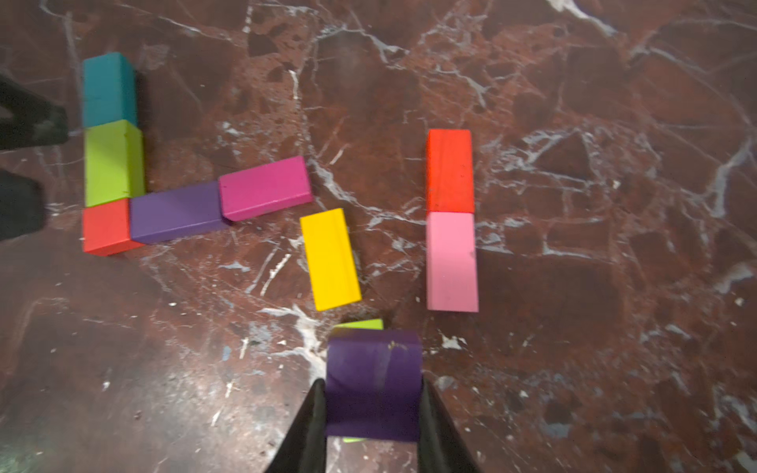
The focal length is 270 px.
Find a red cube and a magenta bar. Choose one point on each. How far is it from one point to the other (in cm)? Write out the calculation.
Red cube: at (107, 226), depth ~ 17.9 cm
Magenta bar: at (265, 187), depth ~ 18.5 cm
Gap in the image plane ~ 10.8 cm
Depth gap = 18.5 - 17.9 = 0.6 cm
Total distance = sqrt(gap in the image plane**2 + depth gap**2) = sqrt(10.8**2 + 0.6**2) = 10.8 cm
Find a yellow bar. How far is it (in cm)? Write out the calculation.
Location: (331, 258)
Opposite edges: (321, 212), (339, 306)
Apparent size = sqrt((339 - 321)**2 + (306 - 212)**2) = 96 px
Real size ~ 5.9 cm
Distance = focal length * real size / apparent size = 270 * 5.9 / 96 = 16.6 cm
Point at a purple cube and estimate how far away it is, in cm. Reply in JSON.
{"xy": [374, 369], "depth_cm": 8.6}
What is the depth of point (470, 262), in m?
0.171
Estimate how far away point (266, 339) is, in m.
0.176
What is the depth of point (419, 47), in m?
0.227
